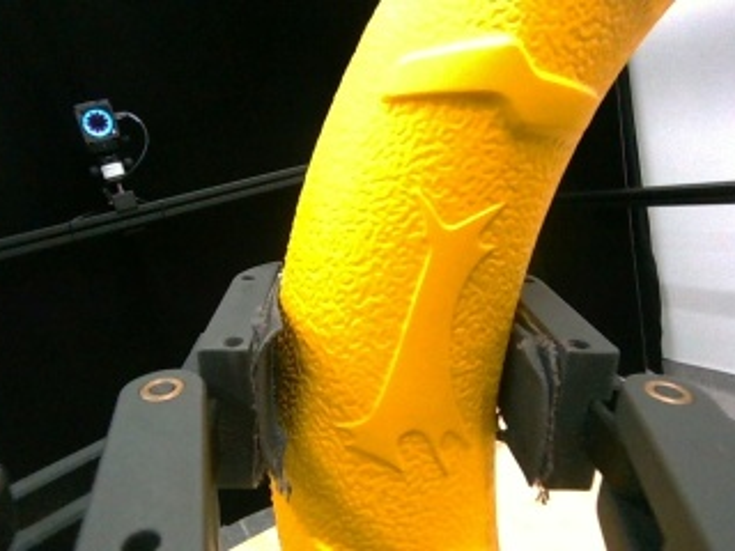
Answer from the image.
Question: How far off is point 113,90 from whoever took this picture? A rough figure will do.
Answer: 42 in

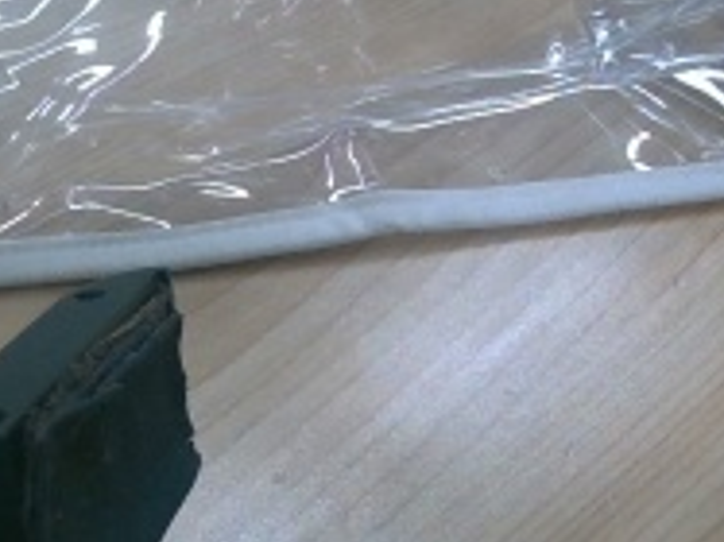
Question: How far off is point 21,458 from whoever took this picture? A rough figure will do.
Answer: 3 in

